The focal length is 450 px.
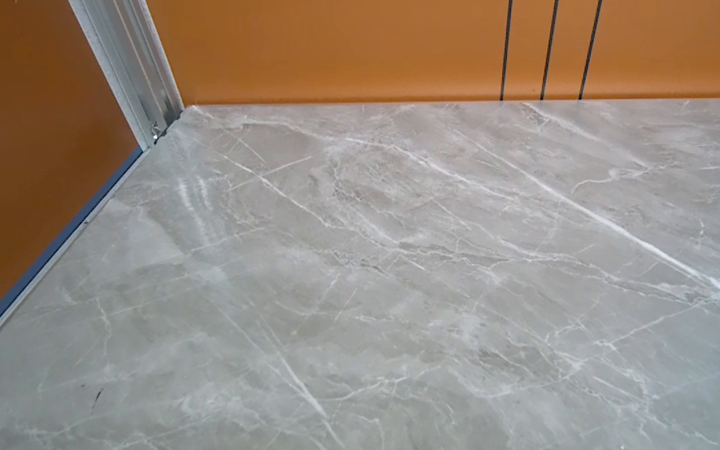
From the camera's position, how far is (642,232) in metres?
0.260

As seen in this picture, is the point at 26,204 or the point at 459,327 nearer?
the point at 459,327

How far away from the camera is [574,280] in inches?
9.32

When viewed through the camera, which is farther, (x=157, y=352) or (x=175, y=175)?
(x=175, y=175)

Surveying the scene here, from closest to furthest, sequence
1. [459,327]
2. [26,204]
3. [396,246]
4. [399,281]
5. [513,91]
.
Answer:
[459,327]
[399,281]
[396,246]
[26,204]
[513,91]

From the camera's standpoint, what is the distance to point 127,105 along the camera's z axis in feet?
1.504

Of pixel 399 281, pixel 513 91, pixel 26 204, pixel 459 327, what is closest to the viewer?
pixel 459 327

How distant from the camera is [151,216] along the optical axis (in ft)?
1.103

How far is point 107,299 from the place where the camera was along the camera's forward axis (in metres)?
0.277

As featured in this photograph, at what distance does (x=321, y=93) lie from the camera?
1.534 ft

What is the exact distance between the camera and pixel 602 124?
1.189 feet

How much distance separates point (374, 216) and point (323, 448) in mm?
152

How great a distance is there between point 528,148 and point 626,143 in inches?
2.98

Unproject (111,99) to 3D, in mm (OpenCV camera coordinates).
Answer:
(-212, -98, 443)

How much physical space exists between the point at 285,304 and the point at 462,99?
0.280 meters

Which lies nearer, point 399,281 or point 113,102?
point 399,281

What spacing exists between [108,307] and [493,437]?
221mm

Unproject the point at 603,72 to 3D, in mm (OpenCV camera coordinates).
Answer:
(224, -130, 409)

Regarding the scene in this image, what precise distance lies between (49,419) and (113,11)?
1.113 ft

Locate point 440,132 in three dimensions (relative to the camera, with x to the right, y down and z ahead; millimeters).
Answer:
(69, -70, 381)

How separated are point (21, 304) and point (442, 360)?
9.69 inches

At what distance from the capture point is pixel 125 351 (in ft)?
0.800

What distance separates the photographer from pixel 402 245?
279 mm
